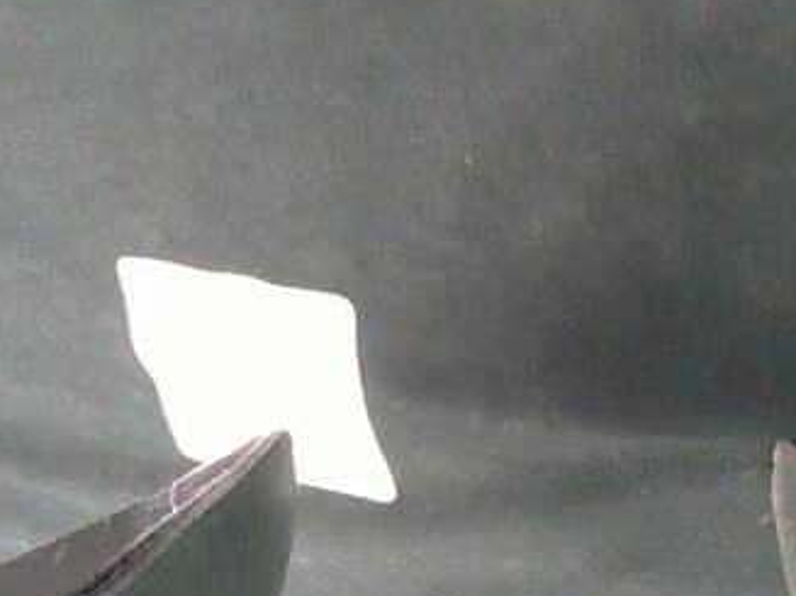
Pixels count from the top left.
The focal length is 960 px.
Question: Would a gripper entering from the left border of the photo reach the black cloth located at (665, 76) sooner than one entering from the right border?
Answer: No.

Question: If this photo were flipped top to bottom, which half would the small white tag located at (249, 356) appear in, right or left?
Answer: Left.

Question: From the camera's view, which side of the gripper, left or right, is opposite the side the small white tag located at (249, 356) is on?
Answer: Right.

